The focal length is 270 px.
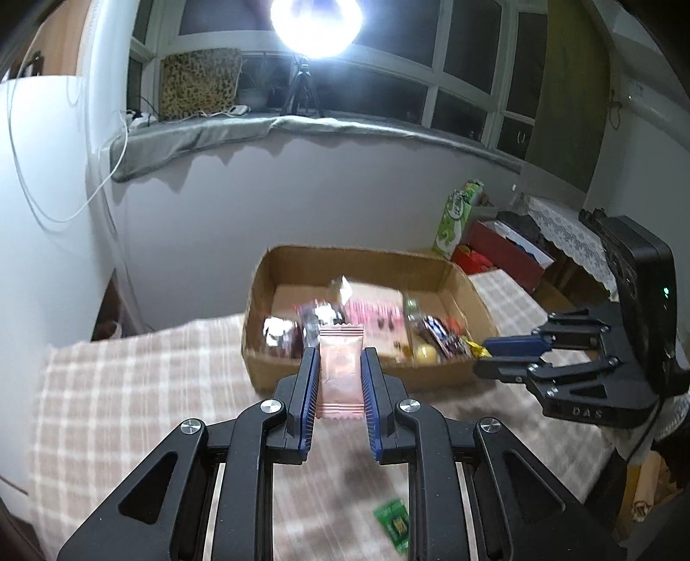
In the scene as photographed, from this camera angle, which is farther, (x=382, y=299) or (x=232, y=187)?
(x=232, y=187)

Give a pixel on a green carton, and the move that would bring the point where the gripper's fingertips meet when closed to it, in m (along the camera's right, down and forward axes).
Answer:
(456, 220), offset (0.426, -0.278, 0.752)

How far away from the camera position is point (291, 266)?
0.339 metres

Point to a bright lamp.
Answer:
(314, 17)

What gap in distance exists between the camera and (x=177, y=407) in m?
0.203

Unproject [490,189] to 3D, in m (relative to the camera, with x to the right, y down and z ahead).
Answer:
(0.643, -0.417, 0.955)

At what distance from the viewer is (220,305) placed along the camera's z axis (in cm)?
76.5

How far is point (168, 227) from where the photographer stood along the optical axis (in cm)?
55.6

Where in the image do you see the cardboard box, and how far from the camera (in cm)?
(357, 261), 34.5 cm

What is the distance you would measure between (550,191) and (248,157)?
1520mm

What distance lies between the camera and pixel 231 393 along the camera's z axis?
22.9cm

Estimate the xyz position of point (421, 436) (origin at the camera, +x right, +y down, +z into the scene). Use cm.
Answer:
(2.3, 4.2, 6.4)

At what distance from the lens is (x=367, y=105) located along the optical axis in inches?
48.98

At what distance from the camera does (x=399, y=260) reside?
0.350 meters

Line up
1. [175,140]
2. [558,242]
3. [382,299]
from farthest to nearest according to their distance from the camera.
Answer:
[558,242], [175,140], [382,299]

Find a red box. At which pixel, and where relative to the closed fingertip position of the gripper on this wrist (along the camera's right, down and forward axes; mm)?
[504, 250], offset (562, -159, 646)

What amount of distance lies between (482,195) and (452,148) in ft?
0.734

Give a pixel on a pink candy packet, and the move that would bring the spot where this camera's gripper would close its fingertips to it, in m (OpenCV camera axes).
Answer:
(340,375), offset (0.000, 0.007, -0.009)

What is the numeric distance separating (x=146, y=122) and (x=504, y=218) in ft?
4.544

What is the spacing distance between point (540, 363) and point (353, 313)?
18.8cm

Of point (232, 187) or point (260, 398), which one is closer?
point (260, 398)

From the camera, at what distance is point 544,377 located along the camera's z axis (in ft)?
0.401

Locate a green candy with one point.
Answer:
[395,521]
